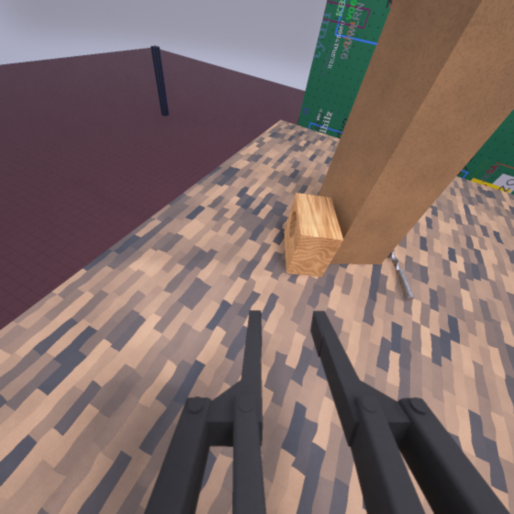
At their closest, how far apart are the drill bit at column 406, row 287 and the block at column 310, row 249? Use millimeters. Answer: 86 millimetres
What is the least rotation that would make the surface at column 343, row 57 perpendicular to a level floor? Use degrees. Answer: 0°
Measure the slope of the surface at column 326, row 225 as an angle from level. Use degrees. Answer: 0°
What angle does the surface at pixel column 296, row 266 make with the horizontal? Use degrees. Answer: 90°
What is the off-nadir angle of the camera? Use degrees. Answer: 41°
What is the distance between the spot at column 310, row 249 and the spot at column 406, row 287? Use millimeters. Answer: 117 millimetres
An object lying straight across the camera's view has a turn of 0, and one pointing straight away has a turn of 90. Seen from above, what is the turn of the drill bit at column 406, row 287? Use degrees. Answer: 85°
